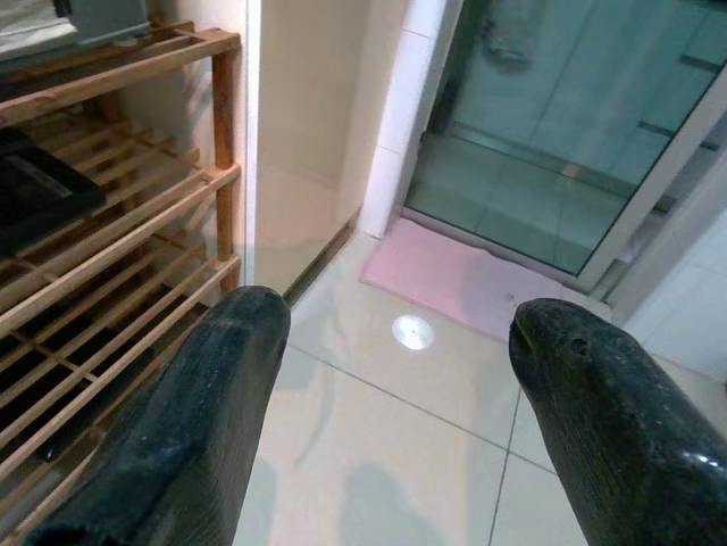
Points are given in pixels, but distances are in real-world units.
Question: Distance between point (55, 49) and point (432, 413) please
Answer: Somewhere around 82.3 cm.

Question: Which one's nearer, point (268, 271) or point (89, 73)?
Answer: Point (89, 73), by the look of it.

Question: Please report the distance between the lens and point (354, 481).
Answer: Roughly 81.5 cm from the viewpoint.

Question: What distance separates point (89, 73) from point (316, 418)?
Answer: The distance is about 68.2 cm.

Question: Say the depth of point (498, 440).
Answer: About 90.1 cm from the camera.

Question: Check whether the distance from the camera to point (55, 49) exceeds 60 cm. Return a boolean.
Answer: False

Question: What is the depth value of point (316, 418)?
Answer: Somewhere near 88.4 cm.

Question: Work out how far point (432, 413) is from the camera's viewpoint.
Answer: Point (432, 413) sits about 92.0 cm away.

